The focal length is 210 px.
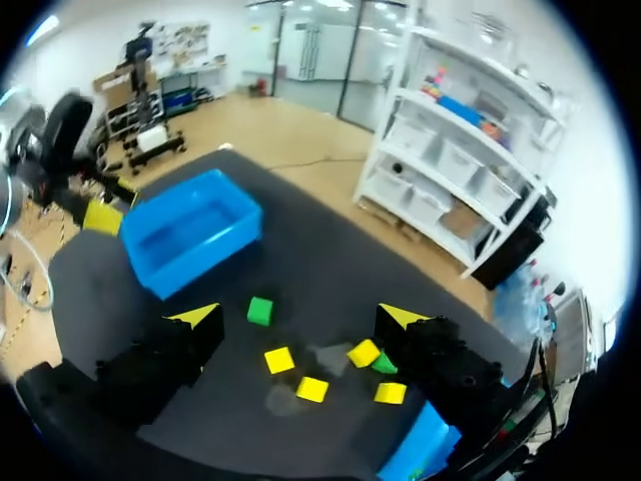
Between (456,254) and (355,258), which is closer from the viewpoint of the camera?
(355,258)

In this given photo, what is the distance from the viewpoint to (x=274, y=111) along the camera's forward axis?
2748mm

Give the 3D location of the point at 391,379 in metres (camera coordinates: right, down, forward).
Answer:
(0.127, 0.222, 0.249)

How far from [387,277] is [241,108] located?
10.863 ft

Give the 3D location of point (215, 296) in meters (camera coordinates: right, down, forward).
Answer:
(-0.144, 0.098, 0.302)

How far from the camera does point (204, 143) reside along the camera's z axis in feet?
6.381

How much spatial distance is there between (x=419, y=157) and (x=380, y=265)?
113.0 cm

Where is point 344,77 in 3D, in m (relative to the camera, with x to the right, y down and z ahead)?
(0.552, -2.377, 2.546)

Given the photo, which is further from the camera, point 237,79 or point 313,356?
point 237,79

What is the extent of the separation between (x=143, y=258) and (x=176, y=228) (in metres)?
0.093

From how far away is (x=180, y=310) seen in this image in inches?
10.75

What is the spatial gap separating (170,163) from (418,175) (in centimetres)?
217.4

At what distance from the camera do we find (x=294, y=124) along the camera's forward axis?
97.20 inches

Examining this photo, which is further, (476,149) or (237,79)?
(237,79)

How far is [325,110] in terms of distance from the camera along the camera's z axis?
3.049 m

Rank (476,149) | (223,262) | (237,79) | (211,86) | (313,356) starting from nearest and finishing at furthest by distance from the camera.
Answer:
1. (313,356)
2. (223,262)
3. (476,149)
4. (211,86)
5. (237,79)

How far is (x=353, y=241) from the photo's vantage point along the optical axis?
1.373 feet

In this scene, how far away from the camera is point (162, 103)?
7.244 ft

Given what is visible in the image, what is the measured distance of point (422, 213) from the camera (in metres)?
1.340

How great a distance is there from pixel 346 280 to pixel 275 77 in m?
4.050

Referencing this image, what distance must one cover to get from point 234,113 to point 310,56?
1577 mm

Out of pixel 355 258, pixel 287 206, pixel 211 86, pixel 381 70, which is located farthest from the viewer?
pixel 211 86

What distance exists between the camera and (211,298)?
29.8cm
